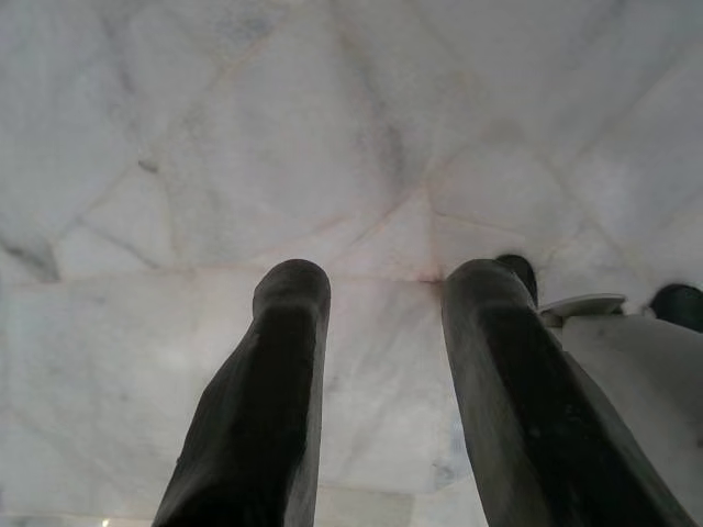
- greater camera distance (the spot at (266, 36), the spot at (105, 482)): The spot at (105, 482)
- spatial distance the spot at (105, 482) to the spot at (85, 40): 69.8cm
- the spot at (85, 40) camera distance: 64.6cm
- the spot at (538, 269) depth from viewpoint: 60.3cm
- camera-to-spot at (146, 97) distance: 64.0cm
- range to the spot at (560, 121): 58.6cm
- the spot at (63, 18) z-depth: 64.9cm
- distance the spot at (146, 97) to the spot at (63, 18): 17.2cm
